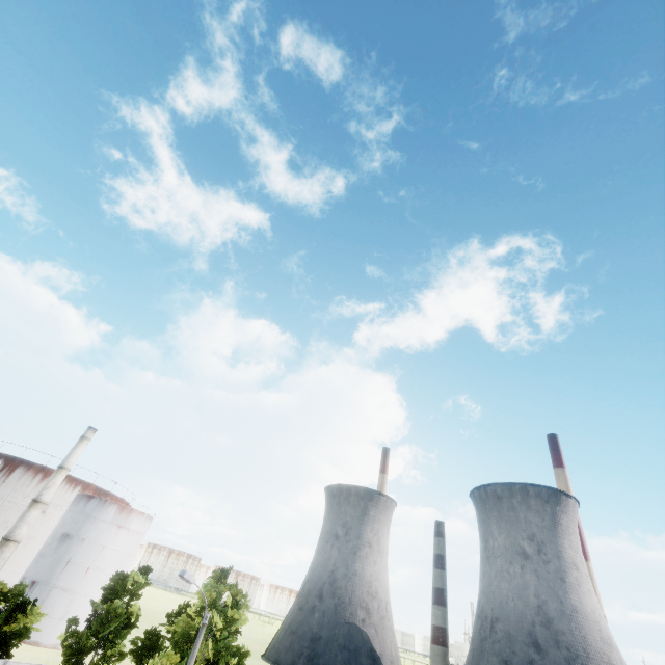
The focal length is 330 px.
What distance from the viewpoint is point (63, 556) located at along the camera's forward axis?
48.2m

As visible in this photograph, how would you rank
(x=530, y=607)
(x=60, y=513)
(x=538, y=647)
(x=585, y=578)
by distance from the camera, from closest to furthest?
(x=538, y=647) → (x=530, y=607) → (x=585, y=578) → (x=60, y=513)

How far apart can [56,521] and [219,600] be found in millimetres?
80328

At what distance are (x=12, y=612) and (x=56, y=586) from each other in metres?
30.3

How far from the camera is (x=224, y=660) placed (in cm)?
1917

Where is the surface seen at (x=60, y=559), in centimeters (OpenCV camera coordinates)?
(-3915, 3271, 4791)

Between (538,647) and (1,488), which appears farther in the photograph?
(1,488)

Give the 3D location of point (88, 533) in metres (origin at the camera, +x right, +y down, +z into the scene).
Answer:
(-36.87, 30.42, 50.31)

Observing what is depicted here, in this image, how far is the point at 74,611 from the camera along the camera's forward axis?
46000 millimetres

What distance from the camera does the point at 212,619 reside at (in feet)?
65.8

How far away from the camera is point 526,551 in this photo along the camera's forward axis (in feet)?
234

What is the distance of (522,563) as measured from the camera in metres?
70.2

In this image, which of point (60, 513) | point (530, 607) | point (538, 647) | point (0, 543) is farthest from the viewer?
point (60, 513)

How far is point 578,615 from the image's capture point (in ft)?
205

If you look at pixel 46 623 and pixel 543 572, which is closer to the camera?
pixel 46 623

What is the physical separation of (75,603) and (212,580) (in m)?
43.5

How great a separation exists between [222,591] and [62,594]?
140 ft

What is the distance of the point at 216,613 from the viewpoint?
1994 centimetres

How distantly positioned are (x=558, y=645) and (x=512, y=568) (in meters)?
12.8

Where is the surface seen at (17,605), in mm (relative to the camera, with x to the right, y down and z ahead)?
(-23192, 20059, 24453)

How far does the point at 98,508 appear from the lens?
2063 inches

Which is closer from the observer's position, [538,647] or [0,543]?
[0,543]

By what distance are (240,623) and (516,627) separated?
70.2 m
